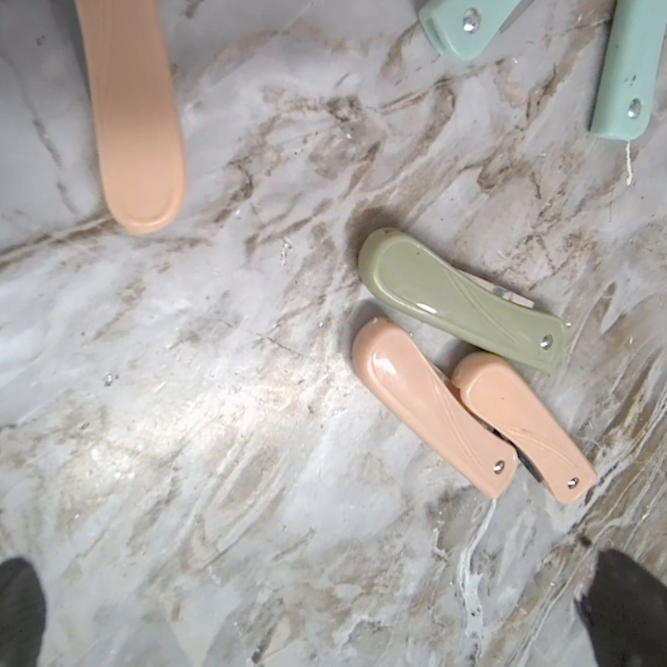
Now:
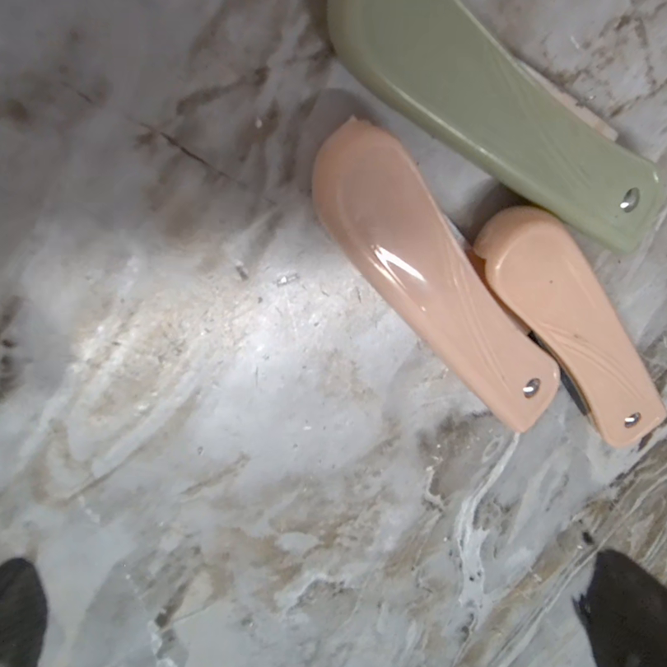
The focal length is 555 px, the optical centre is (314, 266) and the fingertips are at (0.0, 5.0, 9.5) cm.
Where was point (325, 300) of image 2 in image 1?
[361, 421]
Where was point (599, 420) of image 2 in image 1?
[550, 485]
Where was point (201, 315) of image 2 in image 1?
[286, 439]
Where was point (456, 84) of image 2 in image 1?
[433, 293]
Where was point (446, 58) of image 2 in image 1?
[426, 282]
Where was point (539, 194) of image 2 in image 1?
[489, 345]
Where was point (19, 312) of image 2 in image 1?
[184, 448]
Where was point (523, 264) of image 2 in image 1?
[484, 389]
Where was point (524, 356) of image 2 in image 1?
[491, 446]
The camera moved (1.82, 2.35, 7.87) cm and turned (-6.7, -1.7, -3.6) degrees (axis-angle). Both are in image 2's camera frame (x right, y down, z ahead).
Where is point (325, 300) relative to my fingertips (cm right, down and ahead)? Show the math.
In image 1: (361, 421)
Lens distortion: small, but non-square pixels can throw off triangulation
Depth ≈ 13.1 cm
Right of the camera = (x - centre x) · depth / focal length = (325 - 314) · 13.1 / 555 = 0.3 cm
Down from the camera = (y - centre y) · depth / focal length = (300 - 266) · 13.1 / 555 = 0.8 cm
From the fingertips = (right, down, depth) - fingertips = (0.3, 0.8, 13.1) - (0.0, 5.0, 9.5) = (0.3, -4.2, 3.6) cm
Is that point where the fingertips would close? no
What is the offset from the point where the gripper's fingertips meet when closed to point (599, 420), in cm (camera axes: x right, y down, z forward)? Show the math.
In image 1: (550, 485)
Lens distortion: small
Without the rotation = (550, 485) rotated by (6.7, 1.7, 3.6) degrees = (548, 429)
Shift in x = 548 - 599 = -51 px
Pixels from centre = 548 - 314 = 234 px
Depth = (focal length · move right - pixels from centre · move ahead) / shift = (555 · 1.82 - 234 · 7.87) / (-51) = (1010.1 - 1841.58) / (-51) = -831.48 / (-51) = 16.3 cm
Right of the camera ≈ 8.4 cm
Down from the camera ≈ 4.2 cm
From the fingertips = (right, down, depth) - fingertips = (8.4, 4.2, 16.3) - (0.0, 5.0, 9.5) = (8.4, -0.8, 6.8) cm
Is that point where the fingertips would close? no
